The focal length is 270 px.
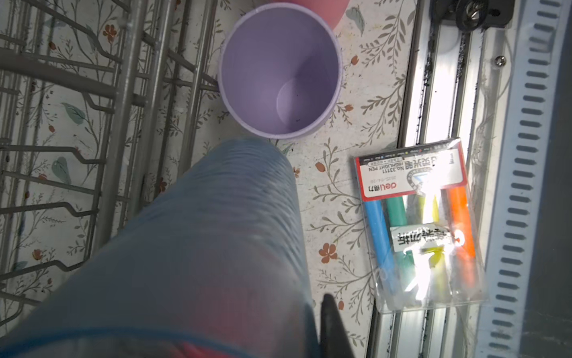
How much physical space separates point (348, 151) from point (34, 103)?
345 millimetres

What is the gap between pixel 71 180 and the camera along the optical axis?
0.319m

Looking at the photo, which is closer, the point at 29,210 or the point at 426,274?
the point at 426,274

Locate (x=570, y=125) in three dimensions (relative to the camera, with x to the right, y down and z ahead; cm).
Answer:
(26.1, -4.6, 22.0)

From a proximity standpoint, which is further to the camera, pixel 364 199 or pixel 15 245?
pixel 15 245

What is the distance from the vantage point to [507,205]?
236mm

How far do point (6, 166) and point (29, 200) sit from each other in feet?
0.147

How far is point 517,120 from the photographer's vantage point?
228 millimetres

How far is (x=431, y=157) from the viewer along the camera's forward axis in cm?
22.8

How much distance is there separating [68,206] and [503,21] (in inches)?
18.49

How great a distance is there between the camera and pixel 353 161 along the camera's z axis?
10.28 inches

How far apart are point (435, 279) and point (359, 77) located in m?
0.187

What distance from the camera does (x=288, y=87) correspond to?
0.267 metres

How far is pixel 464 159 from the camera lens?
22.3 cm

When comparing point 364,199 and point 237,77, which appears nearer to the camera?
point 237,77

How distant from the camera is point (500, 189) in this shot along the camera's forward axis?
23.6 centimetres

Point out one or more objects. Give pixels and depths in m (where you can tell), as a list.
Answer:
- clear-blue tumbler (193,269)
- lilac tumbler (280,68): 0.238 m
- dish rack (126,39)

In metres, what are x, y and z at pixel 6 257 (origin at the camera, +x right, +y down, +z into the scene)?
(-0.305, 0.078, 0.338)
